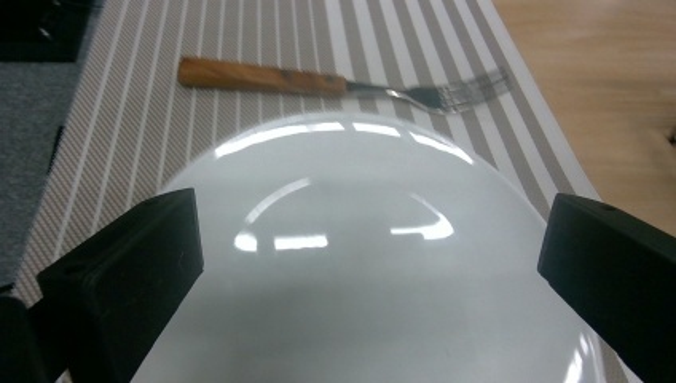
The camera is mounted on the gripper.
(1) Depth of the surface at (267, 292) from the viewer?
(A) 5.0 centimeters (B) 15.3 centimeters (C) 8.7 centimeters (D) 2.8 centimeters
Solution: (B)
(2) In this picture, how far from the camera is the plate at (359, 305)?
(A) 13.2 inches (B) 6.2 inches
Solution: (B)
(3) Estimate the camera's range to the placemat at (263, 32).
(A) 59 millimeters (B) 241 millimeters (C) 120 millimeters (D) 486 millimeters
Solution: (B)
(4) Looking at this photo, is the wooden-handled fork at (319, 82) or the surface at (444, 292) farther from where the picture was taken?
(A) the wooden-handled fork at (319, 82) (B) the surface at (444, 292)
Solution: (A)
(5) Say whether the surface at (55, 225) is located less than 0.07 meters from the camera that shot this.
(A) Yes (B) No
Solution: (B)
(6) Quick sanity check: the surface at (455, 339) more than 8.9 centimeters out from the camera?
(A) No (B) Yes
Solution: (B)
